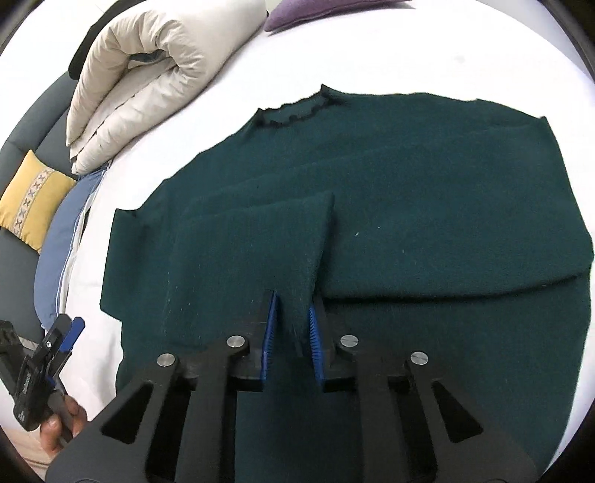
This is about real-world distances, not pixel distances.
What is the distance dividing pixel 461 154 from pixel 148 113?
1.853 feet

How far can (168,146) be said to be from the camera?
0.303 m

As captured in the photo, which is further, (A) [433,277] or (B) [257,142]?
(B) [257,142]

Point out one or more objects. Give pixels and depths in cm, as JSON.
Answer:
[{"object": "dark green knitted sweater", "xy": [427, 208], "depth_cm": 10.5}]

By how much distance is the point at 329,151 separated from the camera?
5.89 inches

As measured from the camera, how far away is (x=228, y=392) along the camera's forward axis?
54 millimetres

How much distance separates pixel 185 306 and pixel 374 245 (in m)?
0.125

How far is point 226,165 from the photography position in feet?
0.640

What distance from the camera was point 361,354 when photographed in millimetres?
70

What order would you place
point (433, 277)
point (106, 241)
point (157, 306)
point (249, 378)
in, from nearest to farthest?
point (249, 378) → point (433, 277) → point (157, 306) → point (106, 241)

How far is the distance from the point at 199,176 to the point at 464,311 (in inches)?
9.35

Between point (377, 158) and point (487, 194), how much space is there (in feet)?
0.236

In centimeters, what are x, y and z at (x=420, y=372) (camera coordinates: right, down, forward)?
(4.1, 4.3, 5.6)

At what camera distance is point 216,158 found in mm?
208

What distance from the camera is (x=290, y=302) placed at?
0.360 feet

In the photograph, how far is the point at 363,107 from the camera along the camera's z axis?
0.506 feet

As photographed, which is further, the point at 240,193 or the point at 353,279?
the point at 240,193

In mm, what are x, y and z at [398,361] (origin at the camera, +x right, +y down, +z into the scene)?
(36, 42, 65)
